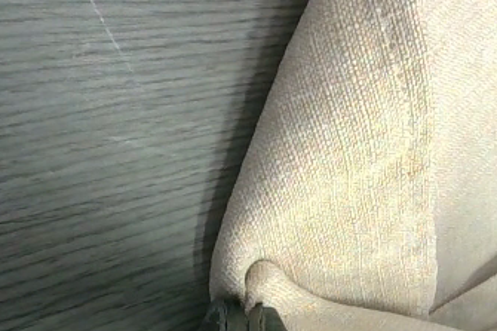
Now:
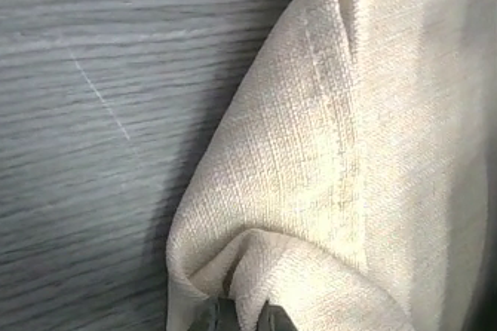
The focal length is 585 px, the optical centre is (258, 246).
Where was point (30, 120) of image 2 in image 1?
[35, 72]
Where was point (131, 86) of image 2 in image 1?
[154, 39]
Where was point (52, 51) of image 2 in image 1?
out of view
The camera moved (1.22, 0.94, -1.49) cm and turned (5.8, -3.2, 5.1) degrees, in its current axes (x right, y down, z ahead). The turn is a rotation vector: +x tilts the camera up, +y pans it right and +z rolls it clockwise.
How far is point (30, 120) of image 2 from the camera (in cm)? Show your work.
In image 1: (35, 72)
Lens distortion: small
With the camera's turn undone = (35, 72) rotated by (-5.8, 3.2, -5.1) degrees = (65, 155)
Shift in x = 65 − 30 = 35 px
Pixels from centre = 65 − 258 = -193 px
Depth = (focal length × move right − pixels from centre × move ahead) / shift = (585 × 1.22 − (-193) × (-1.49)) / 35 = (713.7 − 287.57) / 35 = 426.13 / 35 = 12.2 cm
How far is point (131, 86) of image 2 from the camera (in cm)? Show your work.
In image 1: (154, 39)
Lens distortion: small
With the camera's turn undone = (154, 39) rotated by (-5.8, 3.2, -5.1) degrees = (175, 113)
Shift in x = 175 − 131 = 44 px
Pixels from centre = 175 − 258 = -83 px
Depth = (focal length × move right − pixels from centre × move ahead) / shift = (585 × 1.22 − (-83) × (-1.49)) / 44 = (713.7 − 123.67) / 44 = 590.03 / 44 = 13.4 cm
